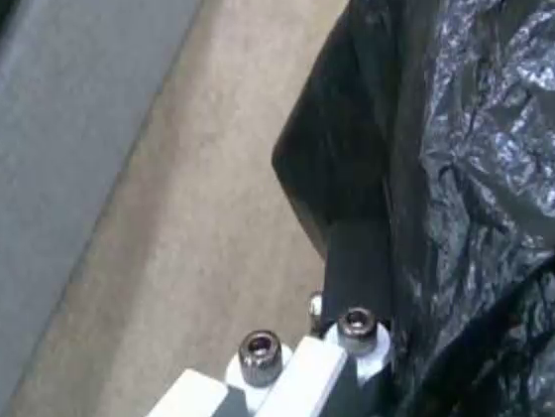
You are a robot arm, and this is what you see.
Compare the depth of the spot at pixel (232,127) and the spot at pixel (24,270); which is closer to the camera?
The spot at pixel (24,270).

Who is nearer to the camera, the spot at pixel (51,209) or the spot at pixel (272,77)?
Going with the spot at pixel (51,209).

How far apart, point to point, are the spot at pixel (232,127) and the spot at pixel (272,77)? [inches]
Roughly 2.5 inches in a straight line.

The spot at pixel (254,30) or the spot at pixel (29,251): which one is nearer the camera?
The spot at pixel (29,251), I think.

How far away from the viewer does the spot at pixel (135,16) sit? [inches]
20.1 inches, roughly.

